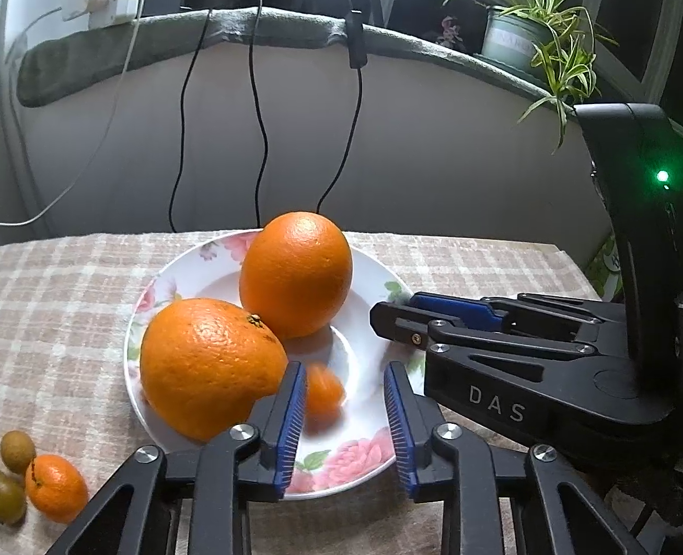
Give the depth of point [344, 277] relative to the camera.
a) 80.0 centimetres
b) 18.2 centimetres
c) 8.7 centimetres
d) 38.2 centimetres
b
Would you say point [135, 350] or point [196, 65] is farther from the camera?
a) point [135, 350]
b) point [196, 65]
b
Distance, point [442, 241] to point [313, 142]?
a) 11.8 centimetres
b) 30.7 centimetres
c) 7.4 centimetres
d) 19.1 centimetres
d
Distance of point [435, 188] from the lens?
a) 78.4 centimetres
b) 43.8 centimetres
b
Compute the depth of point [391, 213] in camera coordinates.
a) 45.7 centimetres
b) 23.7 centimetres
a
